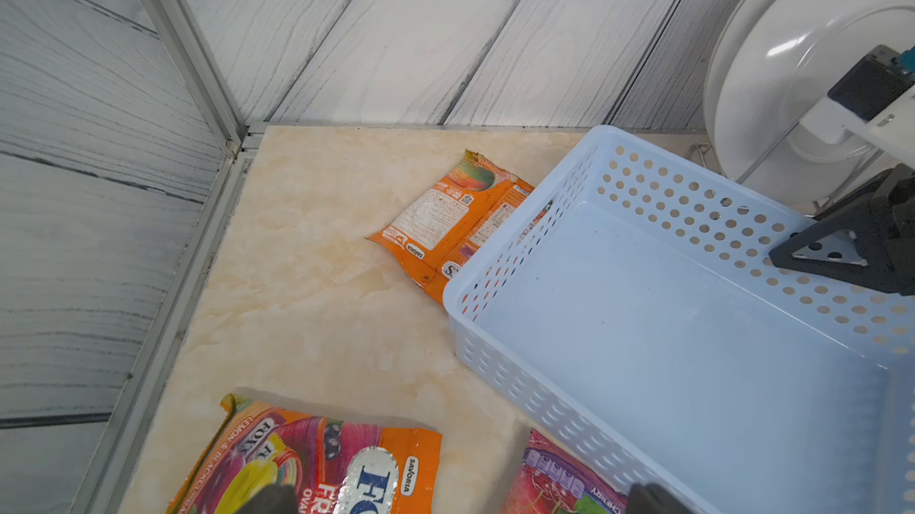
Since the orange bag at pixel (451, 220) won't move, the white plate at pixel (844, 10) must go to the left in the image to meet it.
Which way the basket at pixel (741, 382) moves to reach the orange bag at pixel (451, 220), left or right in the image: left.
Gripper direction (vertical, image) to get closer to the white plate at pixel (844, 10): up.
